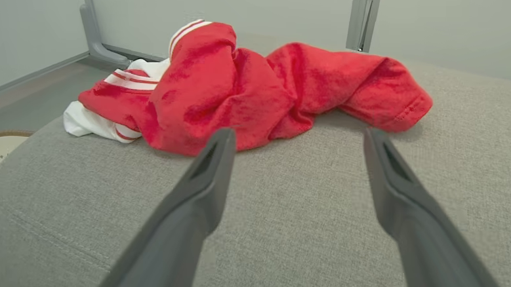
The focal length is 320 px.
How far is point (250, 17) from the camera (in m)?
0.910
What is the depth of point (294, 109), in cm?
31.9
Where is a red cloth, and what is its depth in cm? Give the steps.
Pixel: (225, 88)
Endpoints: (80, 101), (404, 66)
Apparent span = sqrt((404 - 80)^2 + (101 - 66)^2) = 326 px
Physical span ≈ 31.4 cm
Depth = focal length * physical span / apparent span = 320 * 31.4 / 326 = 30.8 cm
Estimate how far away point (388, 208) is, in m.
0.082
